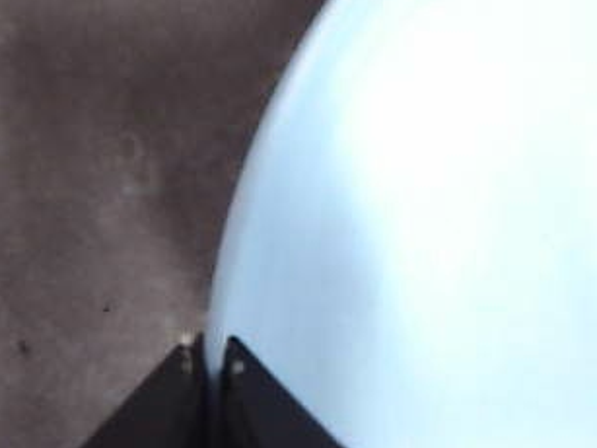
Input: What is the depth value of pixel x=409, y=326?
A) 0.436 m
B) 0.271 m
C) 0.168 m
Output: C
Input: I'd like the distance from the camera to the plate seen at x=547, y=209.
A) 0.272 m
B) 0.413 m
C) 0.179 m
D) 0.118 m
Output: C
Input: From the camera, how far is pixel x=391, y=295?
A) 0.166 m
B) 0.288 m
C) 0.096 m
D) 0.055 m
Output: A
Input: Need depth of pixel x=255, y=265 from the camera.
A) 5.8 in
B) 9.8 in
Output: A
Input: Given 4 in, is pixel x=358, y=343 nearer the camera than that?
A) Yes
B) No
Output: B
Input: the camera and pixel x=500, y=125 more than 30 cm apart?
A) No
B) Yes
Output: A
